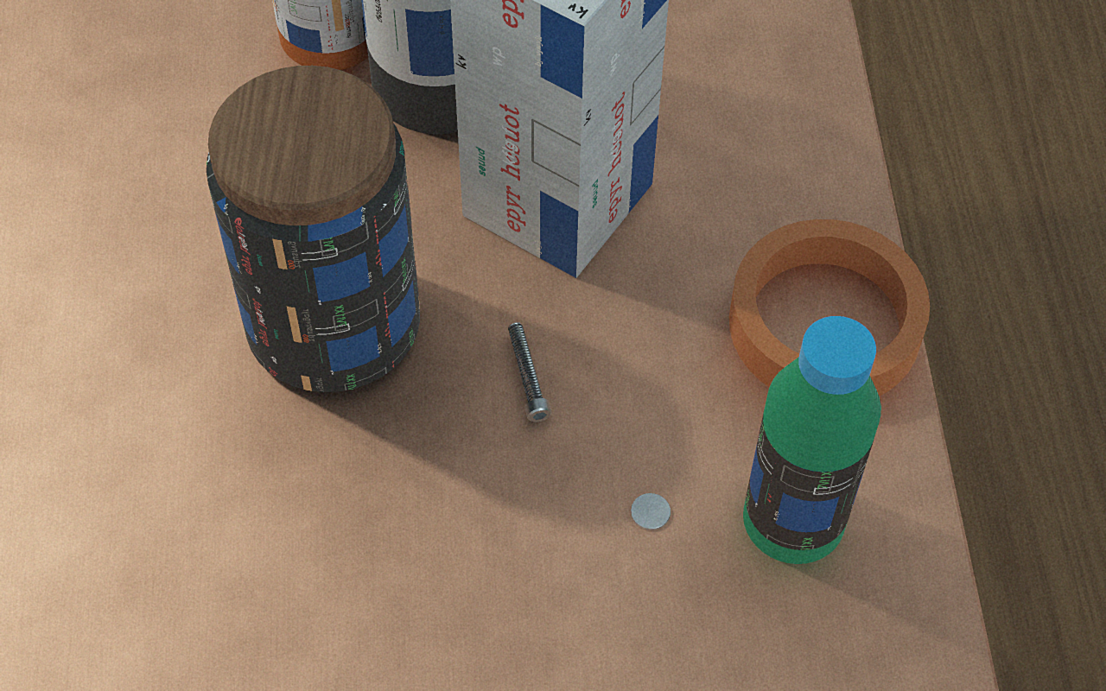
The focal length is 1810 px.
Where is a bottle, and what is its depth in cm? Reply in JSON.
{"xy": [814, 444], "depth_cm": 76.1}
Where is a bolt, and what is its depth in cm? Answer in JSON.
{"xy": [529, 376], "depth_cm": 89.6}
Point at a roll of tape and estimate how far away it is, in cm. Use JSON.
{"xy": [834, 250], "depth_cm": 93.5}
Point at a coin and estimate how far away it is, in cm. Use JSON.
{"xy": [651, 511], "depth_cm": 86.4}
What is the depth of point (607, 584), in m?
0.846
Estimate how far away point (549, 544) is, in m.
0.857
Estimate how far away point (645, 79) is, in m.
0.880
